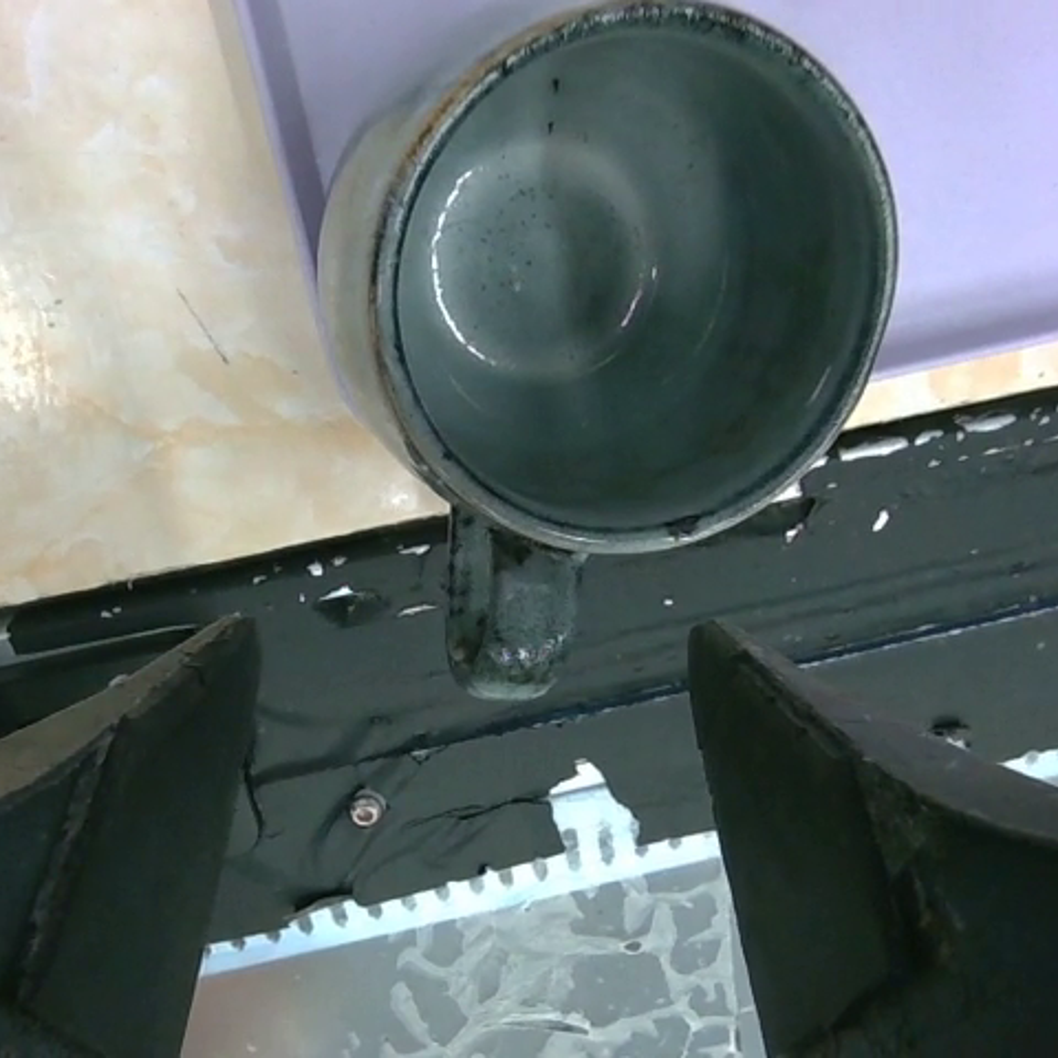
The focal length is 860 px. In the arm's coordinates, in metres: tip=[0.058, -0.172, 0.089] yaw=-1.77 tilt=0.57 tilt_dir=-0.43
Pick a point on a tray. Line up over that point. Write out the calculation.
Tray: pixel (1015, 115)
Going straight down, the gripper lands at: (471, 627)
Offset right in the picture ~ 0.143 m
Offset up in the picture ~ 0.094 m
Picture right, in the arm's axes = (cos(yaw), sin(yaw)) = (cos(-1.77), sin(-1.77)) = (-0.198, -0.980)
Picture up, in the arm's axes = (-sin(yaw), cos(yaw)) = (0.980, -0.198)
Move = offset right * picture right + offset up * picture up = 0.143 * (-0.198, -0.980) + 0.094 * (0.980, -0.198) = (0.064, -0.159) m
Goal = tip + move = (0.058, -0.172) + (0.064, -0.159) = (0.122, -0.331) m
Length of the move = sqrt(0.064**2 + (-0.159)**2) = 0.171 m
Lined up before moving (within 0.02 m)? 0.171 >= 0.02, so no
